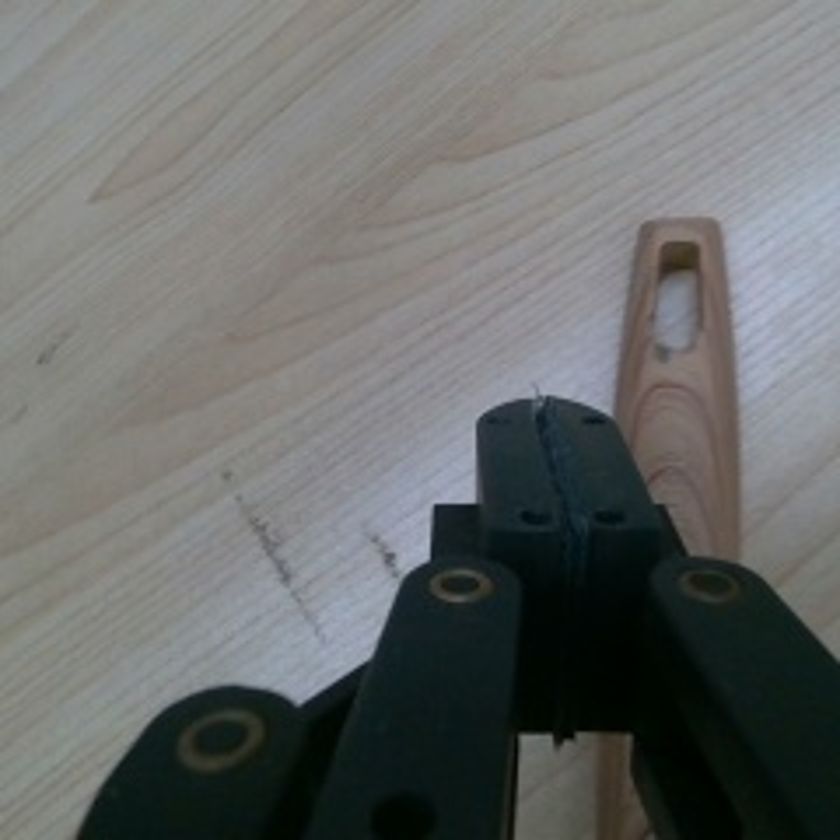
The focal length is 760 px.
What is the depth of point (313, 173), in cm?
17.7
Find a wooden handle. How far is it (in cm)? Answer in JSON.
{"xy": [677, 383], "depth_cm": 14.6}
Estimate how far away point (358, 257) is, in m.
0.17
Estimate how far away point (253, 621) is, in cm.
16.0
